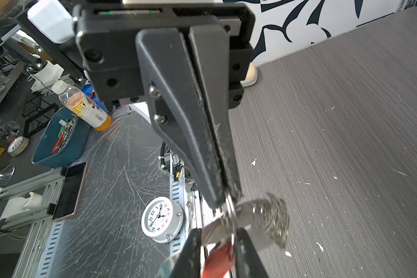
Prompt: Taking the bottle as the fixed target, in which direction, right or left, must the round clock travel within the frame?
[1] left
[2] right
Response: 1

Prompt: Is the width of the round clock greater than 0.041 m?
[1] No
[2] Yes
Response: 2

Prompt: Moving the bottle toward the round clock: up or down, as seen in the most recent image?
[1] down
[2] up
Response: 1

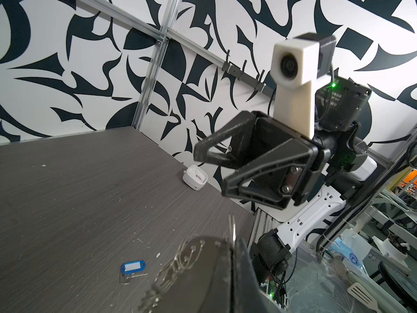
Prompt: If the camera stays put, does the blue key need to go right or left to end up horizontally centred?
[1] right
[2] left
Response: 1

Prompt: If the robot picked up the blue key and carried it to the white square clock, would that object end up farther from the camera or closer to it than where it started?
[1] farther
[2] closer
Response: 1

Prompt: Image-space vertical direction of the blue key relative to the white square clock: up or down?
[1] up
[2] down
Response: 2

